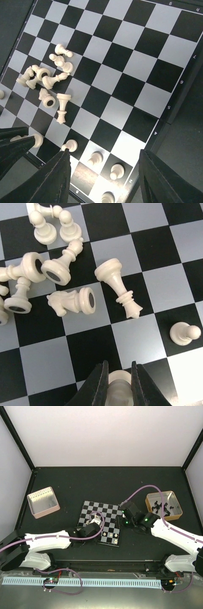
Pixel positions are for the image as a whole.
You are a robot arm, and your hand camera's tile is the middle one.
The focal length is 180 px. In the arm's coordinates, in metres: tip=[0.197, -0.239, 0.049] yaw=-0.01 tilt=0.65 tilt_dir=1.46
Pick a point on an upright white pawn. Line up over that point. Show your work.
Upright white pawn: pixel (119, 396)
Spot straight below the gripper: (119, 371)
Error right in the image ≈ -0.001 m
Error up in the image ≈ -0.009 m
Image right, in the arm's axes = (cos(yaw), sin(yaw)) = (cos(-0.01), sin(-0.01)) = (1.000, -0.010)
Image up, in the arm's axes = (-sin(yaw), cos(yaw)) = (0.010, 1.000)
Move = error right × image right + error up × image up = -0.001 × (1.000, -0.010) + (-0.009) × (0.010, 1.000) = (-0.001, -0.009) m
New position = tip + move = (0.197, -0.239) + (-0.001, -0.009) = (0.196, -0.248) m
Distance to move = √((-0.001)² + (-0.009)²) = 0.009 m
Lined up before the move (within 0.02 m)? 0.009 < 0.02, so yes
